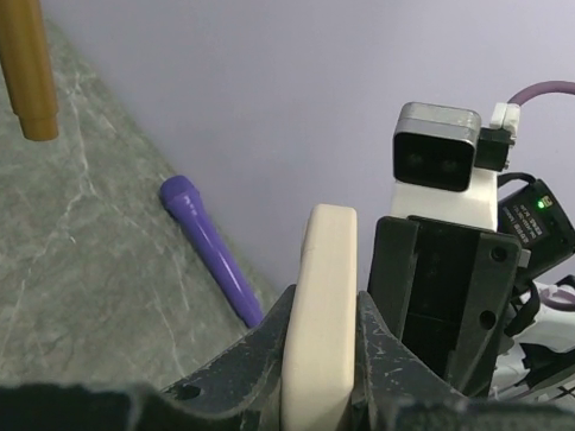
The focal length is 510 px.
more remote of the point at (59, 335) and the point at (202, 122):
the point at (202, 122)
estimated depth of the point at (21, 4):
37.1 cm
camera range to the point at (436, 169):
25.4 cm
